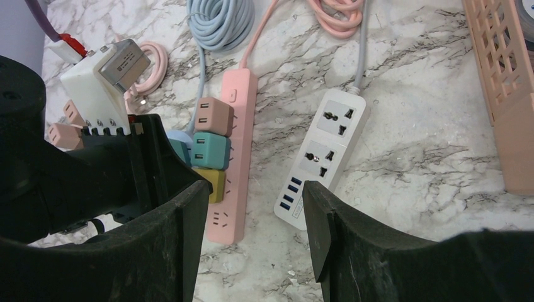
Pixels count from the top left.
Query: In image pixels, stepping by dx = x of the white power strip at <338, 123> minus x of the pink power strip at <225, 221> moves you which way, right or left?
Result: right
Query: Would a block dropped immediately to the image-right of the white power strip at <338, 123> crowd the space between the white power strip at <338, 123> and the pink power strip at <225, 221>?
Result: no
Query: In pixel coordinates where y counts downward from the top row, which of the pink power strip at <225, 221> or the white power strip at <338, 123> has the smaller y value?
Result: the white power strip
